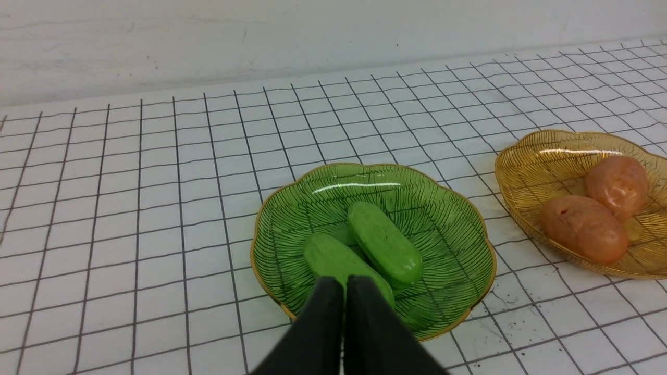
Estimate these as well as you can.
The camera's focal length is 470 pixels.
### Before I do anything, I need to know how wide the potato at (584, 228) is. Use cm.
6.3 cm

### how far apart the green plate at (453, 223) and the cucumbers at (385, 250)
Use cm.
11.2 cm

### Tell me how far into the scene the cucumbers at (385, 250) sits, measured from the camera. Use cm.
46.0 cm

